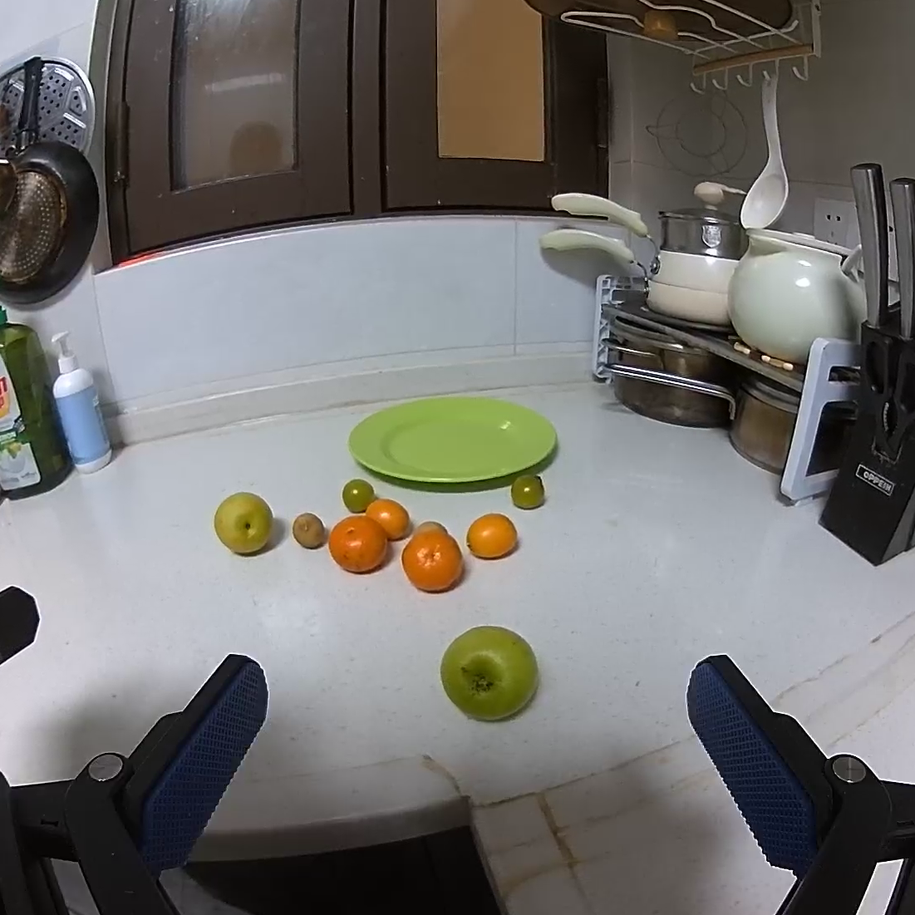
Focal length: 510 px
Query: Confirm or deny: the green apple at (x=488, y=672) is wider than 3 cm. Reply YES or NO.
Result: YES
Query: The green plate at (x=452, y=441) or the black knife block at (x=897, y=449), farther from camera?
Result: the green plate
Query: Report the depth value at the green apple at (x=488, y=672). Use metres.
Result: roughly 0.244 m
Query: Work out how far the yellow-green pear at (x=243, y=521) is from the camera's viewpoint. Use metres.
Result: roughly 0.371 m
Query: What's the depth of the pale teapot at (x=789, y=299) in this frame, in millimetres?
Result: roughly 390 mm
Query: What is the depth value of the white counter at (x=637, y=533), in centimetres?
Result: roughly 41.6 cm
